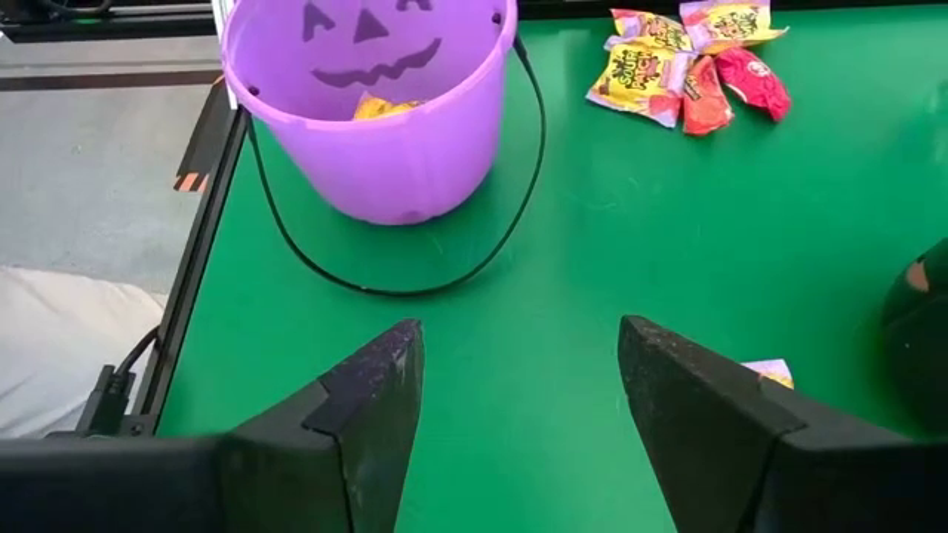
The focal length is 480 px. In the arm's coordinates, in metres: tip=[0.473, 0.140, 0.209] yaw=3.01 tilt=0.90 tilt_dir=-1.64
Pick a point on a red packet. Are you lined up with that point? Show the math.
Red packet: pixel (748, 76)
Where the gripper would land if lowered straight down: (517, 471)
Error right in the image: about 0.210 m
Error up in the image: about 0.301 m
Image right, in the arm's axes = (cos(yaw), sin(yaw)) = (cos(3.01), sin(3.01)) = (-0.991, 0.131)
Image up, in the arm's axes = (-sin(yaw), cos(yaw)) = (-0.131, -0.991)
Move = error right * image right + error up * image up = 0.210 * (-0.991, 0.131) + 0.301 * (-0.131, -0.991) = (-0.248, -0.271) m
Target = tip + move = (0.473, 0.140) + (-0.248, -0.271) = (0.225, -0.131) m
Length of the move = sqrt((-0.248)^2 + (-0.271)^2) = 0.367 m
Lined up (within 0.02 m)? 0.367 >= 0.02, so no
